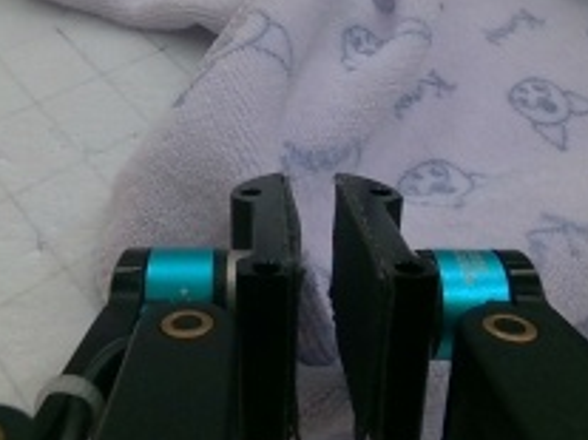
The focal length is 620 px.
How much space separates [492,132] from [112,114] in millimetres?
100

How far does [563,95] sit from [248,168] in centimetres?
11.9

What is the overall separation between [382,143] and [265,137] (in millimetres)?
46

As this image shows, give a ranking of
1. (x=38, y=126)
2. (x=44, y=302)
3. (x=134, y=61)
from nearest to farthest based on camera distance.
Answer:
(x=44, y=302), (x=38, y=126), (x=134, y=61)

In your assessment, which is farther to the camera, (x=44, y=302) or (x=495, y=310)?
(x=44, y=302)

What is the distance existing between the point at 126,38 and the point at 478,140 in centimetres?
10.2

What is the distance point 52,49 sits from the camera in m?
0.17

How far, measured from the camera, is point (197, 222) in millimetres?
105

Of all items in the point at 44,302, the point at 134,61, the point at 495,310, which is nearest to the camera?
the point at 495,310

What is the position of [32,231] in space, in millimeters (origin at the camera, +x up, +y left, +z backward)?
(-2, 56, -129)

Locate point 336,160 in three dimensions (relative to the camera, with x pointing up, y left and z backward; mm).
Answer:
(13, -9, -136)

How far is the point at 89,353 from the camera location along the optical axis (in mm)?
69

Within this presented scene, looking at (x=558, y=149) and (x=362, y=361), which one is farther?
(x=558, y=149)

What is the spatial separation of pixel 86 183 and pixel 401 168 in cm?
7.4

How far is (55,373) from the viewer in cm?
11.2

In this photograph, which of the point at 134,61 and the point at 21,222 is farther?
the point at 134,61

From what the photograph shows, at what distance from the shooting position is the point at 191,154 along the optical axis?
0.347 feet

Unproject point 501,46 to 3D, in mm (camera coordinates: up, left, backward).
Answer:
(54, -64, -193)

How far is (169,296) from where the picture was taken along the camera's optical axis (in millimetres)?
78

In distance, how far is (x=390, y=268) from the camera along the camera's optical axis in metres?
0.07

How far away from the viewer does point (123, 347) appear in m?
0.07

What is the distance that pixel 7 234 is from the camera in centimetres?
12.7

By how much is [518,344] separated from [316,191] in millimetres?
67
